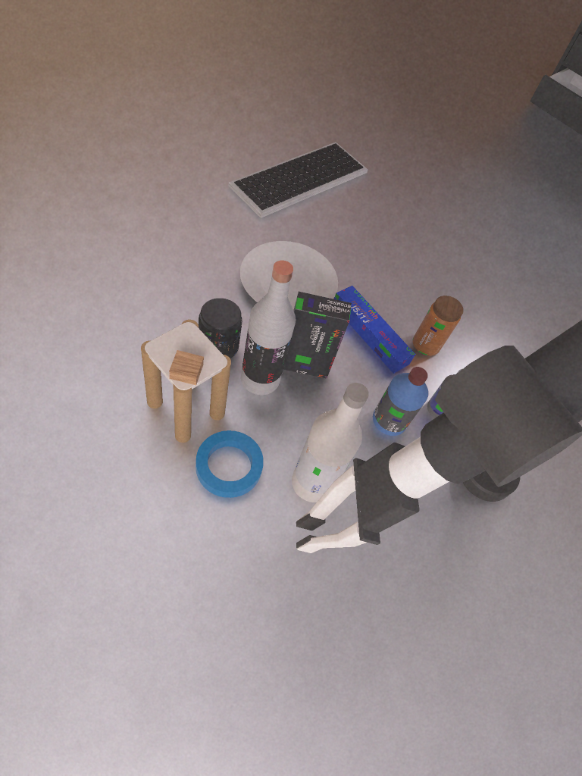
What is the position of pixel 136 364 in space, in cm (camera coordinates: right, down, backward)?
(-29.0, -4.5, -104.0)

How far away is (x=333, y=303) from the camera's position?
0.955 metres

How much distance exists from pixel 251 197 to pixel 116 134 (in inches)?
15.55

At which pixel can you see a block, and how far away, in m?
(186, 367), 0.829 m

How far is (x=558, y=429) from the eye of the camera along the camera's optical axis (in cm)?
41.4

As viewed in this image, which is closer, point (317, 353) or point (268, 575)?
point (268, 575)

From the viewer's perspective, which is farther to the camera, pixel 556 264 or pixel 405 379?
pixel 556 264

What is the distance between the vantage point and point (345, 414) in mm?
742

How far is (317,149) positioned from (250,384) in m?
0.776

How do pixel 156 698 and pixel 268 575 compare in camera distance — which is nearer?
pixel 156 698

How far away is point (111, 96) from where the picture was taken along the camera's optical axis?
57.69 inches

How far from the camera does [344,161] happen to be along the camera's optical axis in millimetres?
1451

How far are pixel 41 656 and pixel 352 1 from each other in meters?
2.222

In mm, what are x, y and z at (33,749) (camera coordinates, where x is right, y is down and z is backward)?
(-330, 465, -709)

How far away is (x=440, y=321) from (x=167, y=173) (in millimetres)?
756

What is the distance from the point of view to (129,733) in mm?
735

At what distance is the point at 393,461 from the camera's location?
0.531 m

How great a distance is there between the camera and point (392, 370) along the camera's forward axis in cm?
112.0
